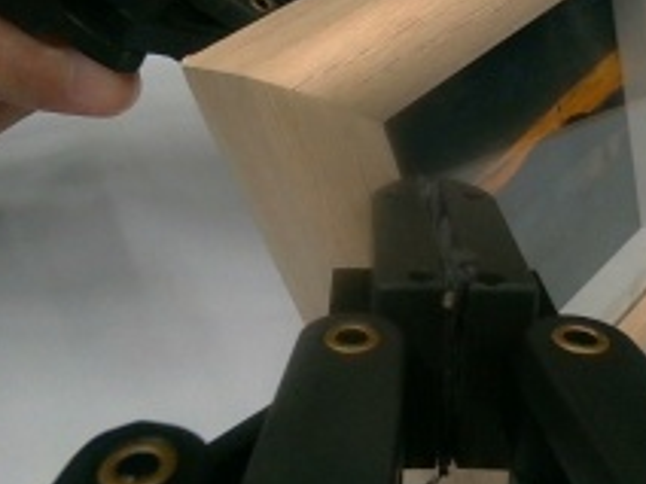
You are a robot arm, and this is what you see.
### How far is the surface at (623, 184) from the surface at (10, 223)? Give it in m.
about 0.201 m

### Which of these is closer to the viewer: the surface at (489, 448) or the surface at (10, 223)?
the surface at (489, 448)

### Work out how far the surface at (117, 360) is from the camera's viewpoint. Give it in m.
about 0.201 m

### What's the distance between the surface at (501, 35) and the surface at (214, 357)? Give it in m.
about 0.131 m

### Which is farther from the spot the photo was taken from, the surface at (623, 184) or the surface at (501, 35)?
the surface at (623, 184)

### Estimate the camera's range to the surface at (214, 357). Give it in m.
about 0.199 m

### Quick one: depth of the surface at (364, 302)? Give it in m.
about 0.085 m

